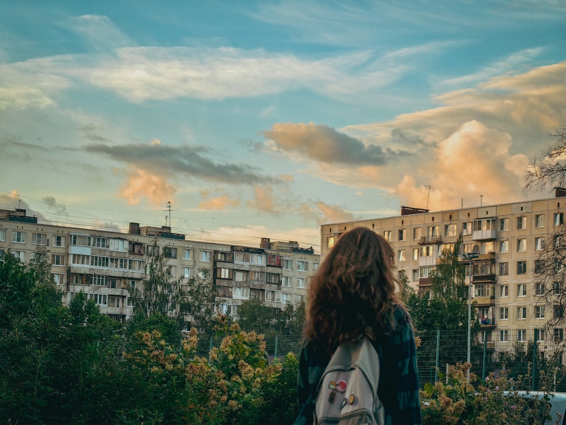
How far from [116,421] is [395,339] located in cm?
510

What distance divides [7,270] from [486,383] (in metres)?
15.9

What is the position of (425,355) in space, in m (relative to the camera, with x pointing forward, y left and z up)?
(21.39, -3.68, -3.69)

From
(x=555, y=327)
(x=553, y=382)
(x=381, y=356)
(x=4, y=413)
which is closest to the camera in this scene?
(x=381, y=356)

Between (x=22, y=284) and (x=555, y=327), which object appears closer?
(x=22, y=284)

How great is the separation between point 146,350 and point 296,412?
2.03 meters

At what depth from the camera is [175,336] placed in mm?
63969

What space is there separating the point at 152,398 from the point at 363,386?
5.15 metres

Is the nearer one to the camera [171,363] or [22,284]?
[171,363]

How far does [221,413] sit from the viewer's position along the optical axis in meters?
8.42

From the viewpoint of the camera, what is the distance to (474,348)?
19297 millimetres

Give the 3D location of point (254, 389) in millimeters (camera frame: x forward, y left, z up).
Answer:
(8922, 302, -1906)

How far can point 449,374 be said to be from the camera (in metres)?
8.75

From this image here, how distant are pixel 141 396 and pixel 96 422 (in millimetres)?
503

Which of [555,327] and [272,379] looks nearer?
[272,379]

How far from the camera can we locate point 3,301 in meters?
17.3

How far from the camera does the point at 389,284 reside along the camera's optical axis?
3.72 metres

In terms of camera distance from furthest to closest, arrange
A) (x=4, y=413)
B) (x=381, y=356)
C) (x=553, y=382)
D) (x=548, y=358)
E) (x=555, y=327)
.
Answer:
(x=555, y=327) → (x=548, y=358) → (x=553, y=382) → (x=4, y=413) → (x=381, y=356)

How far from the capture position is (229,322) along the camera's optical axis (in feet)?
38.0

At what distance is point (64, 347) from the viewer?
859 cm

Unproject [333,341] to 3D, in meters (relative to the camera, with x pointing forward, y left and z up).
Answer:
(3.71, -0.23, -0.58)

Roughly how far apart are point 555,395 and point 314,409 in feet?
30.0

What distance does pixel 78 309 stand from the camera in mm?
19734
